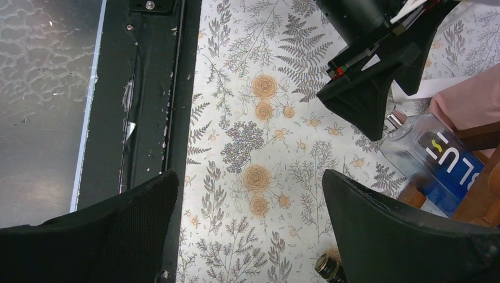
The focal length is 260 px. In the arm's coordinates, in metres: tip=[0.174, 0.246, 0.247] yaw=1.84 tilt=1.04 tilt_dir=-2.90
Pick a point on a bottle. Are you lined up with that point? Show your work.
Bottle: pixel (422, 148)
Spot straight below the gripper: (246, 183)
Offset right in the image: about 0.207 m
Offset up in the image: about 0.037 m
Image right, in the arm's axes = (cos(yaw), sin(yaw)) = (cos(1.84), sin(1.84)) = (-0.266, 0.964)
Image up, in the arm's axes = (-sin(yaw), cos(yaw)) = (-0.964, -0.266)
Move = offset right * image right + offset up * image up = 0.207 * (-0.266, 0.964) + 0.037 * (-0.964, -0.266) = (-0.091, 0.190) m
Target = tip + move = (0.174, 0.246) + (-0.091, 0.190) = (0.083, 0.436) m
Length of the move = sqrt((-0.091)^2 + 0.190^2) = 0.211 m
Lined up (within 0.02 m)? 0.211 >= 0.02, so no
